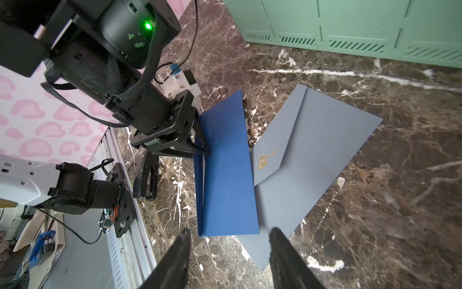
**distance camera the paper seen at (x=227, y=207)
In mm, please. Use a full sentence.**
The distance between the lens and the paper seen at (x=227, y=207) is 248 millimetres.

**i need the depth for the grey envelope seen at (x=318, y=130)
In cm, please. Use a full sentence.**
The grey envelope seen at (x=318, y=130) appears at a camera distance of 21.0 centimetres.

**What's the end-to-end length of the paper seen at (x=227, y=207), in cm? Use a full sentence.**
The object referred to as the paper seen at (x=227, y=207) is roughly 21.9 centimetres long.

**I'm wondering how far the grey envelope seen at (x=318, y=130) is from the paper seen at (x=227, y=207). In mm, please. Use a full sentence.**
distance from the paper seen at (x=227, y=207) to the grey envelope seen at (x=318, y=130) is roughly 164 millimetres

